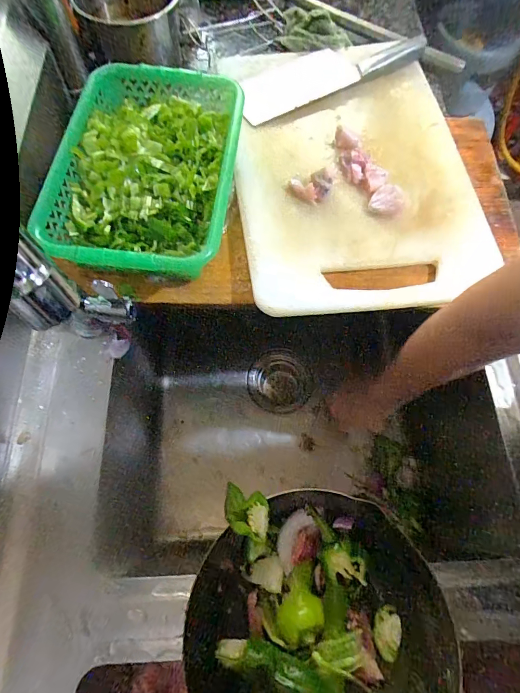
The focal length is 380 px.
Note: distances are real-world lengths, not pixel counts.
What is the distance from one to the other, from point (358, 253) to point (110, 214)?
10.73 inches

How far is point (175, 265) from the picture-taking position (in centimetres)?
35.9

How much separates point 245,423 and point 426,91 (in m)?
0.57

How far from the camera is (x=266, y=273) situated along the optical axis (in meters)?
0.41

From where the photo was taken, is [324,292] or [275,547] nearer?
[275,547]

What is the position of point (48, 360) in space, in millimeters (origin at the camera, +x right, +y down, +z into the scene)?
(-225, 15, 404)

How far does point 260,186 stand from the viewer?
44.0 centimetres

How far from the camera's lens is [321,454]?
611 millimetres

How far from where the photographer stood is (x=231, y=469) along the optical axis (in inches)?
23.73

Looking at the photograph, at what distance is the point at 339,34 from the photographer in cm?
58.4

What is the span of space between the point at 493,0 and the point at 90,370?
3.535 ft

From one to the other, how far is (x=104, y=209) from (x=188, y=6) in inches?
17.15

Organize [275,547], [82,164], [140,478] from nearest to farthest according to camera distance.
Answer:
[275,547] < [82,164] < [140,478]

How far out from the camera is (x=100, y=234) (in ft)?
1.27

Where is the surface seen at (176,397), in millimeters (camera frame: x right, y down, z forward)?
(-140, 85, 636)

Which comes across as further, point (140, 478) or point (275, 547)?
point (140, 478)

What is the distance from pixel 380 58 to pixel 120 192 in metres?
0.43

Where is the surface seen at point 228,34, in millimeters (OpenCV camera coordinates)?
(-49, -495, 603)

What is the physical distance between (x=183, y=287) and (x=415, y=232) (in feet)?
0.93

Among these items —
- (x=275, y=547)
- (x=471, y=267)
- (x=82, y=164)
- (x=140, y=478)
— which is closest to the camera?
(x=275, y=547)

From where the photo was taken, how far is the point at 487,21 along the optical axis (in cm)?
84.1

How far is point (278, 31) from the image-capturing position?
58.4 centimetres

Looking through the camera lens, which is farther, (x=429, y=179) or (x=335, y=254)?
(x=429, y=179)
